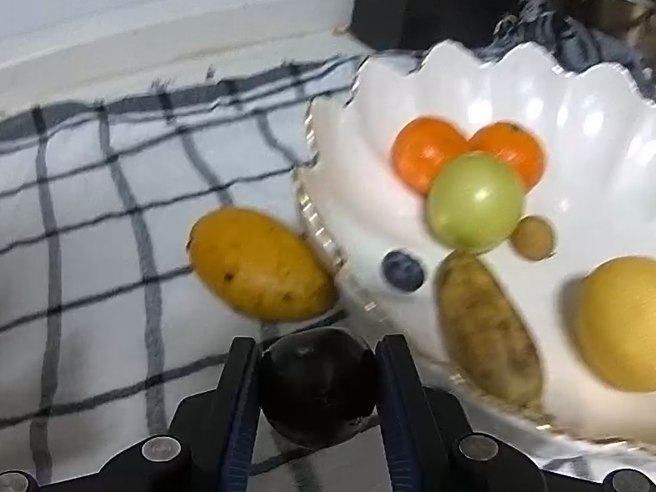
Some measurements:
Q1. After rotating the image 360 degrees, does the green apple appear to the left of the yellow lemon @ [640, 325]? Format: JSON
A1. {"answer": "yes"}

Q2. If the photo is rotated 90 degrees clockwise, which ends up farther right: the green apple or the yellow lemon? Format: JSON
A2. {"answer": "the green apple"}

Q3. Say the yellow lemon is blown leftward. Does it drift toward the middle or the edge of the image? Format: JSON
A3. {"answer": "the middle"}

Q4. Which side of the green apple would you tap to send it toward the middle of the picture, right or left? Format: JSON
A4. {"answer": "right"}

